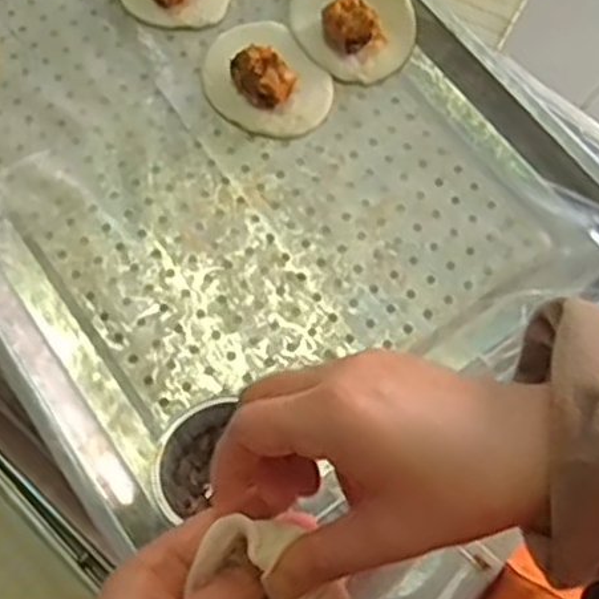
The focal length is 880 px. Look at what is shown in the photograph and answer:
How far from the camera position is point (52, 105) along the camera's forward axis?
0.600 meters

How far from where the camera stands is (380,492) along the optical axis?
1.034 ft

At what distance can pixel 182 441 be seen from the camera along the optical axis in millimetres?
512

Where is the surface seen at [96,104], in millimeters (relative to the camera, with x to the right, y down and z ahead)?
(-143, -137, 603)

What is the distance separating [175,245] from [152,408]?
10.8cm

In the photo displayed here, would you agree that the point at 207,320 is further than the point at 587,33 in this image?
No

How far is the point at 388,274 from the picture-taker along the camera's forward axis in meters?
0.576

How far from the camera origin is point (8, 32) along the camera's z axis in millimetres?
614

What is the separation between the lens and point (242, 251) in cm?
57.5

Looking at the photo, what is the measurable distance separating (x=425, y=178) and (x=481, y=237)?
5.6 cm

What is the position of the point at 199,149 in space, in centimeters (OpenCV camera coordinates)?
(-6.9, -10.3, 59.5)

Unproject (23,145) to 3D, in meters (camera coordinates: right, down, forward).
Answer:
(-0.189, -0.106, 0.589)

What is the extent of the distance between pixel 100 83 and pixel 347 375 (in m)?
0.369

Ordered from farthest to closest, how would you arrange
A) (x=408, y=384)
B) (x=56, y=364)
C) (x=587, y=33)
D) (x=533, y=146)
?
(x=587, y=33)
(x=533, y=146)
(x=56, y=364)
(x=408, y=384)

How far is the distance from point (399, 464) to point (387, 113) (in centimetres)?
35.6

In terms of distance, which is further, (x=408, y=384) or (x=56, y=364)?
(x=56, y=364)

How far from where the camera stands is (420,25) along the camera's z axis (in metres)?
0.622

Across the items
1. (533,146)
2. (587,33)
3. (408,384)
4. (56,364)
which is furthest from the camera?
(587,33)

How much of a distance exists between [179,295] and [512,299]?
0.695 ft

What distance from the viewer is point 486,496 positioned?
0.310 metres

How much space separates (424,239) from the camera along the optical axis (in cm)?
58.4

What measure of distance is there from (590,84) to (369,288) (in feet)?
3.952

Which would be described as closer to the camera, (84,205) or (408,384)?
(408,384)
